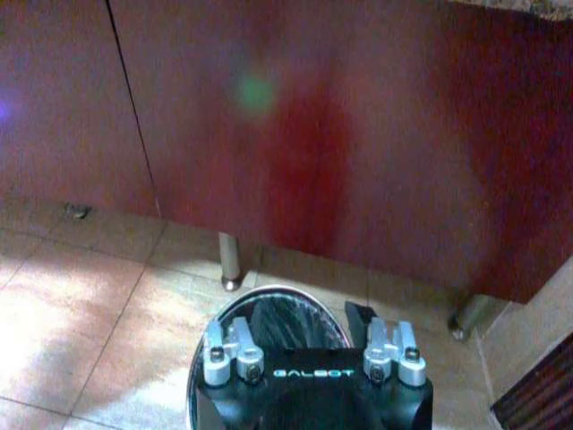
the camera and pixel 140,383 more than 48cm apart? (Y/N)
Y

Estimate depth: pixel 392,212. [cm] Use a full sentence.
Pixel 392,212 sits 51.0cm from the camera.

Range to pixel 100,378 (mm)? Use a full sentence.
Looking through the camera, pixel 100,378 is about 636mm away.

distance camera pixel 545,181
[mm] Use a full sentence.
The distance between the lens and pixel 545,181 is 433mm.

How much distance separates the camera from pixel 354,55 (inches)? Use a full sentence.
Pixel 354,55 appears at a camera distance of 15.1in.

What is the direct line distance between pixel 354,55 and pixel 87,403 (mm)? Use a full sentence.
Measured point to point, pixel 354,55 and pixel 87,403 are 719mm apart.

